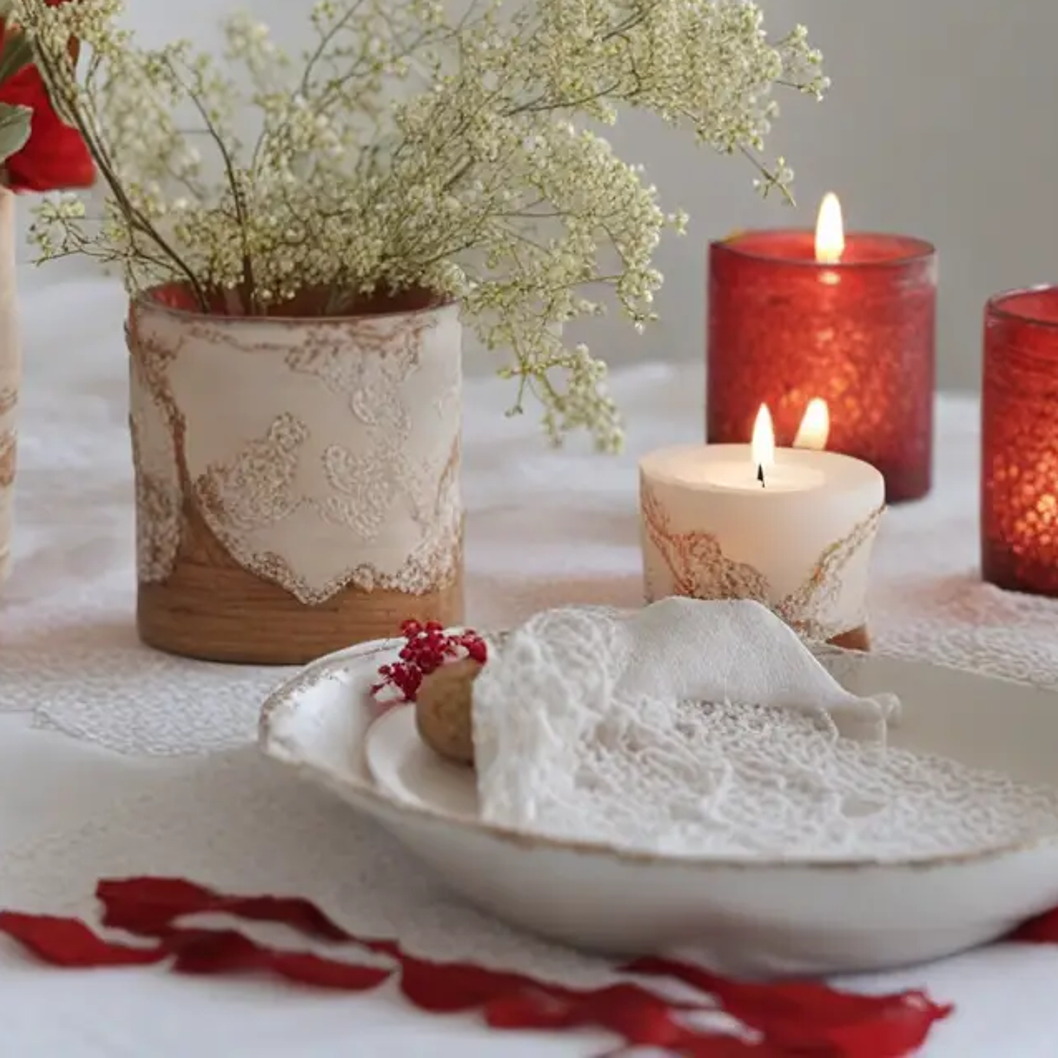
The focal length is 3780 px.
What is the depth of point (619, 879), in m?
0.948
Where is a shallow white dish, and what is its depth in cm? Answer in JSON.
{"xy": [780, 894], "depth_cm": 94.3}
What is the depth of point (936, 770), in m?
1.049
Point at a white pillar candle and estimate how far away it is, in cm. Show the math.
Location: (765, 529)
Endpoints: (637, 490), (868, 564)
Size in pixels = √((868 - 637)² + (564 - 490)²) = 243 px
Physical size ≈ 7.7 cm
Depth = focal length · physical size / size in pixels = 3780 · 7.7 / 243 = 119.8 cm
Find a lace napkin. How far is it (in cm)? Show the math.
Location: (655, 723)
Endpoints: (478, 733), (896, 707)
Size in pixels = √((896 - 478)² + (733 - 707)²) = 419 px
Physical size ≈ 11.5 cm
Depth = focal length · physical size / size in pixels = 3780 · 11.5 / 419 = 103.7 cm
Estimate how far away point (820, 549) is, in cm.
120.3
